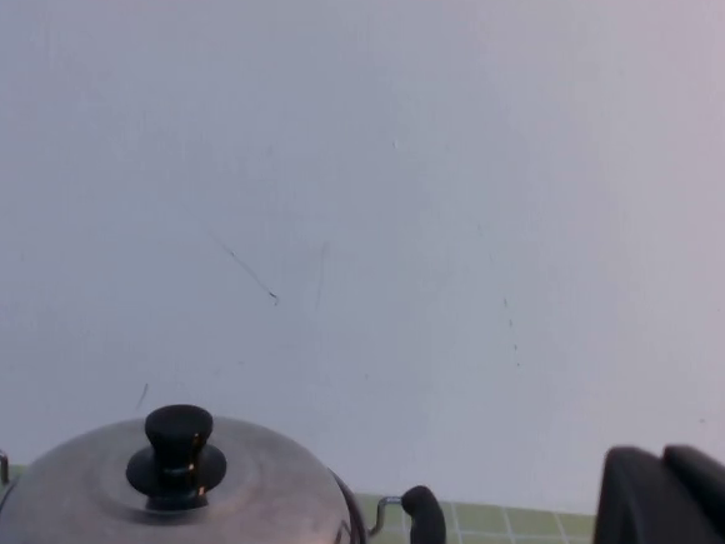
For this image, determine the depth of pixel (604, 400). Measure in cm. I'd say 66.0 cm.
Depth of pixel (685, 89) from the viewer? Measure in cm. About 57.8 cm from the camera.
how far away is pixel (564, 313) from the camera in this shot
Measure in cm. Pixel (564, 313) sits about 63.3 cm away.
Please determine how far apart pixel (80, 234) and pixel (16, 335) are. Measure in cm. Close to 10.8 cm.
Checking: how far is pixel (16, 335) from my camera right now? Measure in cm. About 63.8 cm from the camera.
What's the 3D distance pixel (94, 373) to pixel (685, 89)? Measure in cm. About 52.6 cm.
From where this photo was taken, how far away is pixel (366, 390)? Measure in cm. It's 65.8 cm away.
